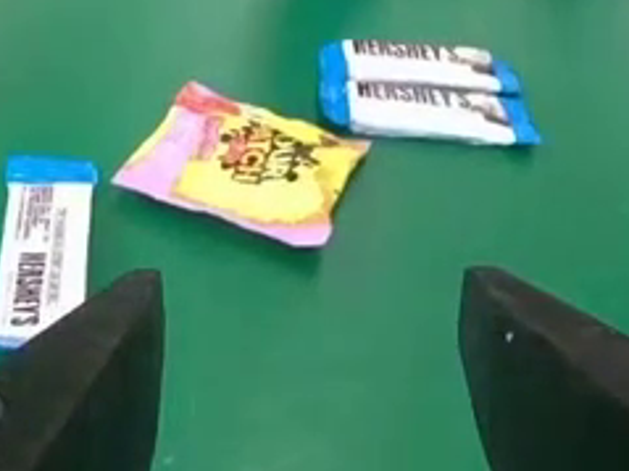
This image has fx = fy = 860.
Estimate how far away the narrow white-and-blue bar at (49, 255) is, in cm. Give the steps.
True size ≈ 3.0 cm
Edges: (1, 249), (87, 260)
Size in the image = √((87 - 1)² + (260 - 249)²) = 87 px
Depth = focal length × true size / size in the image = 860 × 3.0 / 87 = 29.7 cm
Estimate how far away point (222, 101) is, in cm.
36.3
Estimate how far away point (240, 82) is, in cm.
38.4
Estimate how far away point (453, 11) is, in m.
0.453
